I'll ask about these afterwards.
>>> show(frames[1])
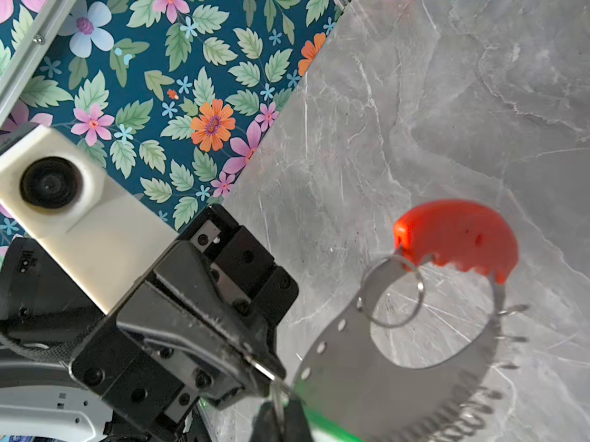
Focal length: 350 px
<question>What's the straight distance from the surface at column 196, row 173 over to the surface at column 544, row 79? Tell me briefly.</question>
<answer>Straight line: 23.9 in.</answer>
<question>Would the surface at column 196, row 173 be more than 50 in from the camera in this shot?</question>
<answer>no</answer>
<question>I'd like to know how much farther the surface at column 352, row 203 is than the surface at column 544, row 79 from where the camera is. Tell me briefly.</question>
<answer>Roughly 4.1 in.</answer>
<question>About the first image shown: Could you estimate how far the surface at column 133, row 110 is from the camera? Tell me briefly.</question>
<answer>Its depth is about 25.3 in.</answer>
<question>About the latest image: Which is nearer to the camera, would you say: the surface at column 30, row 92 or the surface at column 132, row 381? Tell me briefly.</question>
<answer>That would be the surface at column 132, row 381.</answer>
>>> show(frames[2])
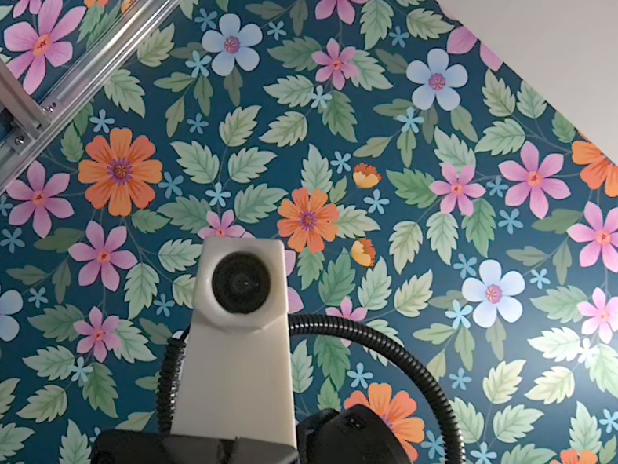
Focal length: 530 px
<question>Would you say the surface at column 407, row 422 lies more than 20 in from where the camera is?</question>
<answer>yes</answer>
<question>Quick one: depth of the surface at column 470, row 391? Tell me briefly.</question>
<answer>Close to 30.6 in.</answer>
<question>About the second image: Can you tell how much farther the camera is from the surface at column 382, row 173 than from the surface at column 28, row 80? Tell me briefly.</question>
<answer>That's about 6.5 in.</answer>
